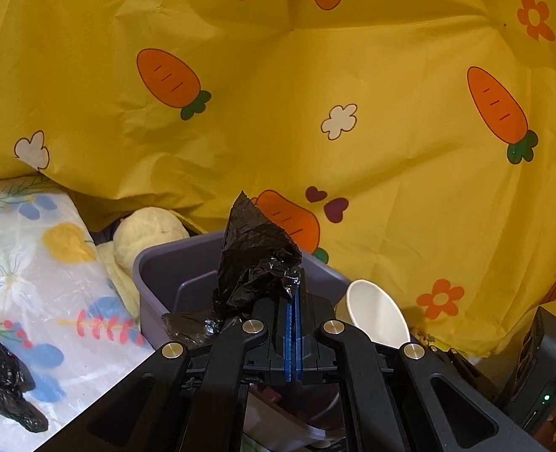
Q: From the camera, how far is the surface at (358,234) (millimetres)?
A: approximately 433 mm
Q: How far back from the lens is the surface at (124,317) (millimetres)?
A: approximately 214 mm
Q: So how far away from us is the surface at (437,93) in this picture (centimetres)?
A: approximately 29.7 cm
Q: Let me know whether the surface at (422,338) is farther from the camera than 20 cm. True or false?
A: true
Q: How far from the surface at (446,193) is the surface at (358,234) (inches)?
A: approximately 6.6 in
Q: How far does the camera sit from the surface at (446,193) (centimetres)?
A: approximately 33.3 cm
